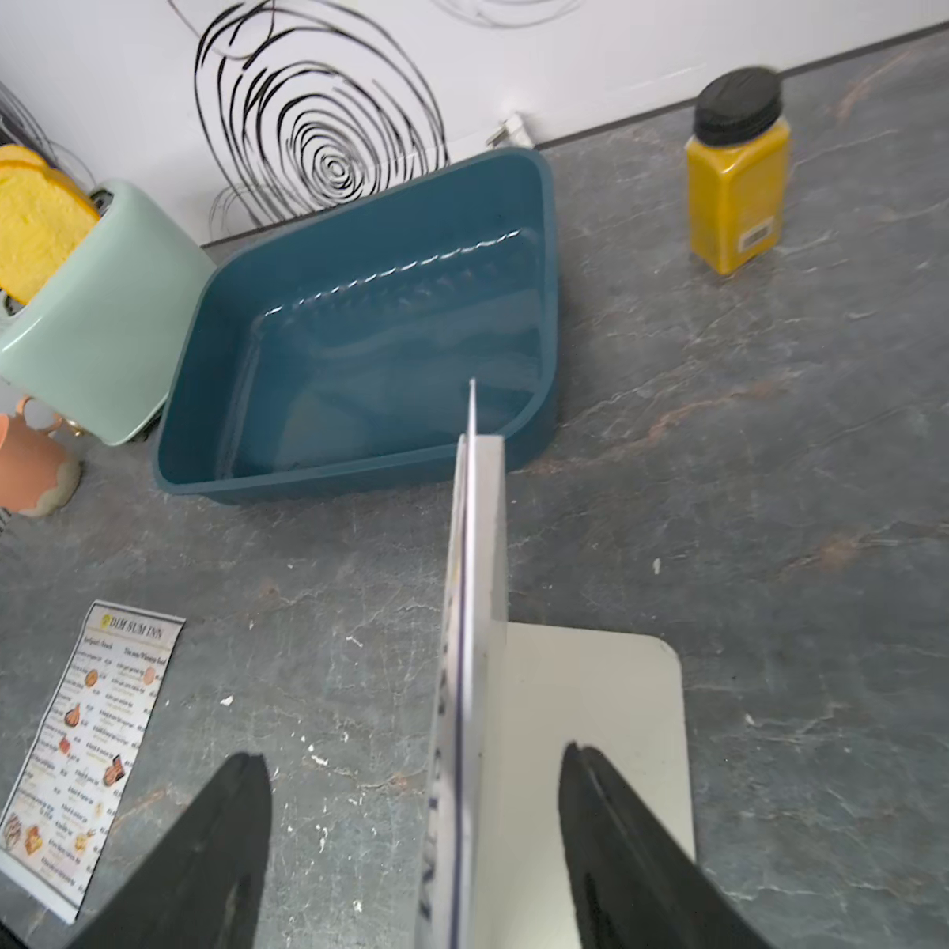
Should a centred tool travel towards or away from the left side of the frame to grab the yellow jar?
Away from.
Facing the same way as the lens, would the yellow jar be off to your right or left?
Right.
